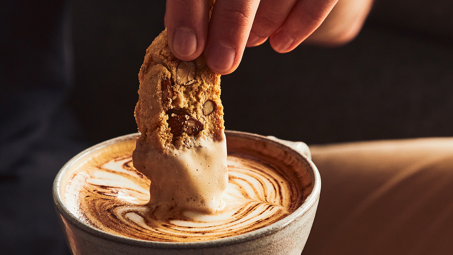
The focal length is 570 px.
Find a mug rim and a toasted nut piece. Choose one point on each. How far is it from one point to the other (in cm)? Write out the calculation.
Mug rim: at (188, 244), depth ~ 18.3 cm
Toasted nut piece: at (183, 123), depth ~ 22.1 cm
Offset across the image ~ 3.9 cm
Depth offset = 22.1 - 18.3 = 3.8 cm
Total distance = sqrt(offset across the image**2 + depth offset**2) = sqrt(3.9**2 + 3.8**2) = 5.4 cm
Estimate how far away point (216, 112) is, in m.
0.228
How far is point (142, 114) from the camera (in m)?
0.220
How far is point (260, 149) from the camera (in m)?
0.277
